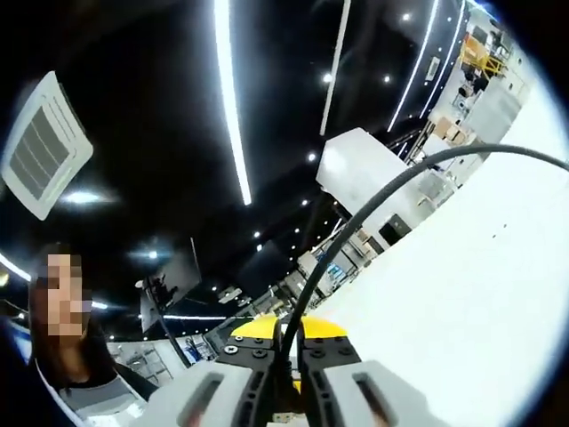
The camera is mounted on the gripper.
1. Can you tell how far pixel (240, 118) is from the camera?
A. 131 centimetres B. 211 centimetres
B
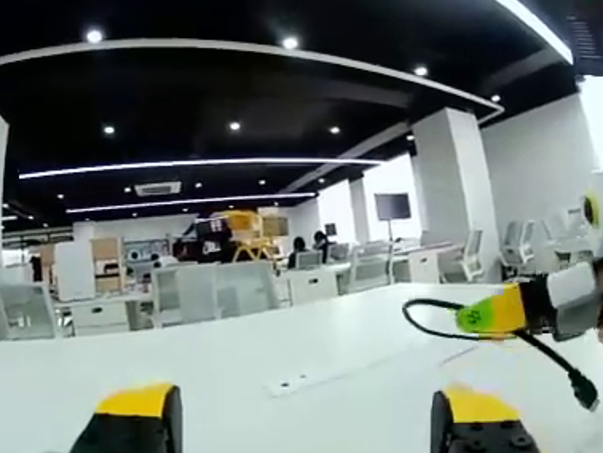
2. Can you tell how far pixel (58, 267) is from the camera?
A. 385 centimetres B. 181 centimetres
B
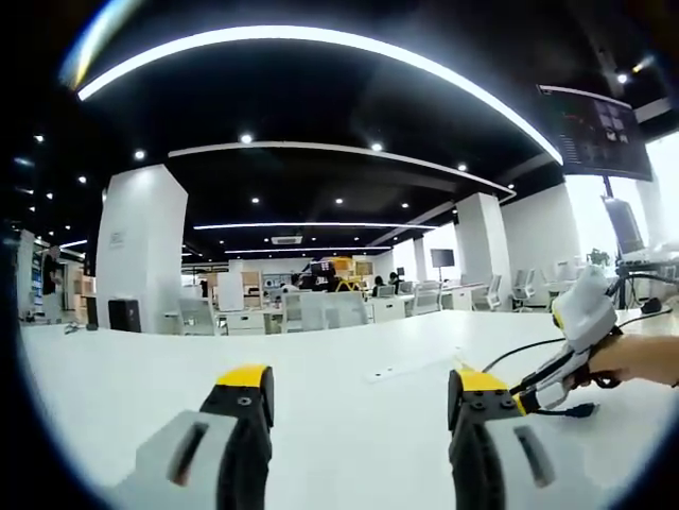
3. Can you tell how far pixel (372, 243) is from the camera?
A. 1015 centimetres B. 367 centimetres C. 610 centimetres
C
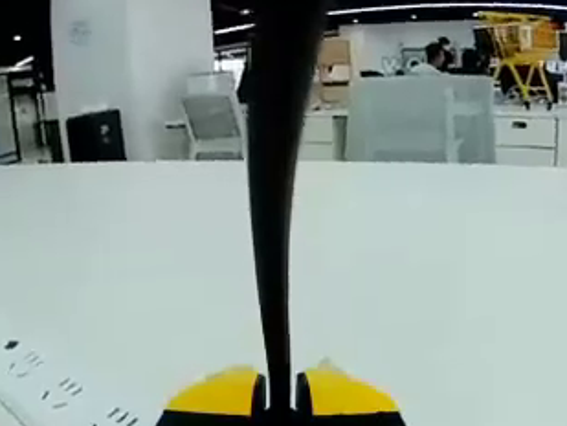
4. Can you tell how far pixel (327, 123) is from the camera?
A. 209 centimetres B. 96 centimetres
A
